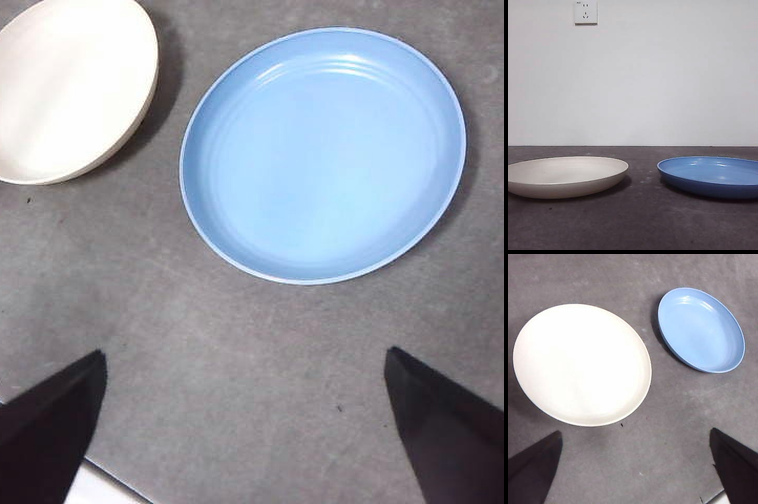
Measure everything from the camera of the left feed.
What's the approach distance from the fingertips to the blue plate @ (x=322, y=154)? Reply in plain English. Approx. 25.5 cm.
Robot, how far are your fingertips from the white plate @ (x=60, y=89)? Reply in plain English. That's about 40.7 cm.
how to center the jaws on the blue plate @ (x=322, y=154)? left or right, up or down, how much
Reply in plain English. The offset is 5.8 cm right and 1.0 cm up.
